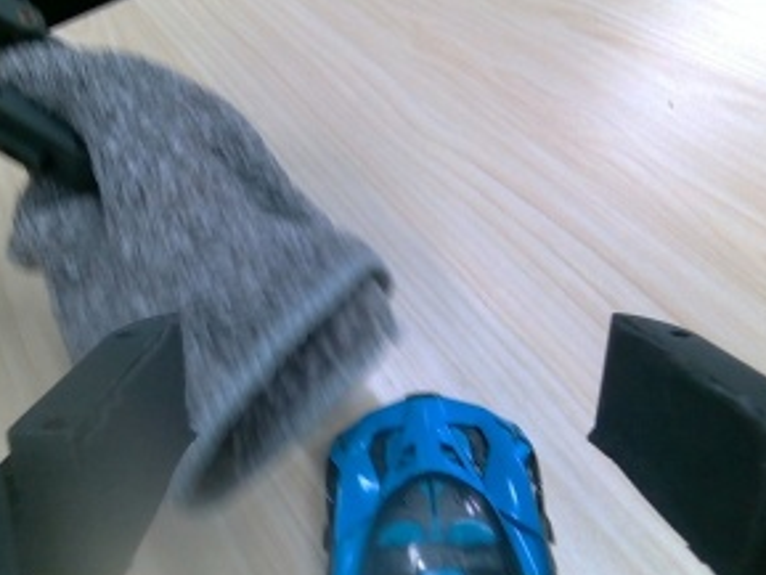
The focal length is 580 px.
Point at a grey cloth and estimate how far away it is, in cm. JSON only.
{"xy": [200, 239], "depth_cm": 16.6}
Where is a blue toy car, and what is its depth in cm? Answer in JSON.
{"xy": [438, 539], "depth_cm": 16.4}
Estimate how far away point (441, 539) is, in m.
0.16
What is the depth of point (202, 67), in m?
0.35
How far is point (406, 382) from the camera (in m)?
0.22
